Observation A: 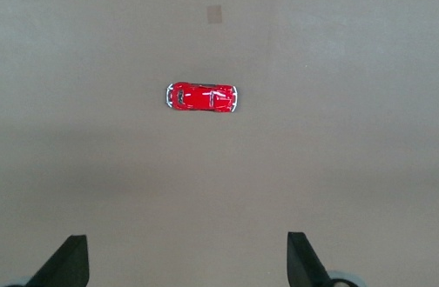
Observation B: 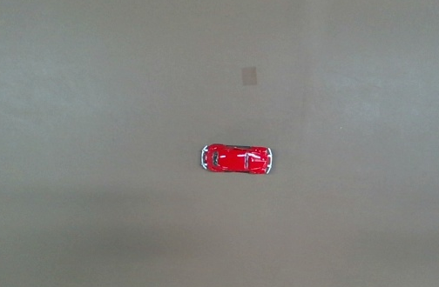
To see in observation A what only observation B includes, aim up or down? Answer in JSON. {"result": "up"}
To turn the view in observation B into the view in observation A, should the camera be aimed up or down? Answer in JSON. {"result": "down"}
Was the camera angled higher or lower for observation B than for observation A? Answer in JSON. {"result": "higher"}
